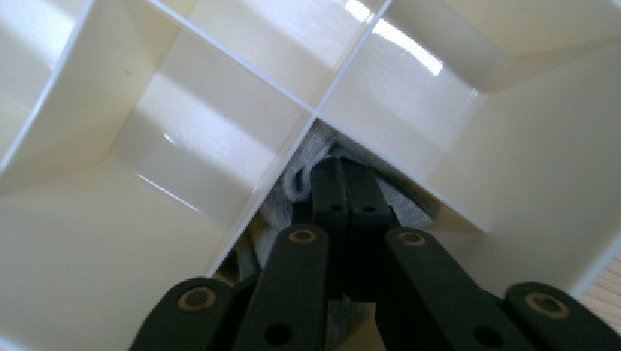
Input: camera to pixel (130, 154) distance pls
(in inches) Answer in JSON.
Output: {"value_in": 5.1}
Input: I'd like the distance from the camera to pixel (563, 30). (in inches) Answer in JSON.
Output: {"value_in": 3.9}
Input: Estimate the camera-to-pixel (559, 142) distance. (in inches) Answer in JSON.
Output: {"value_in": 3.3}
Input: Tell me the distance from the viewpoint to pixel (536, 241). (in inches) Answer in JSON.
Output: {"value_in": 2.9}
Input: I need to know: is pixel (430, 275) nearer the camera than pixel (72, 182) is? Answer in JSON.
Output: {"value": true}
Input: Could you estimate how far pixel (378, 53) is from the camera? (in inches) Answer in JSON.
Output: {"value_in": 4.9}
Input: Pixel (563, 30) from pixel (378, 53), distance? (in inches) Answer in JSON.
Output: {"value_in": 2.3}
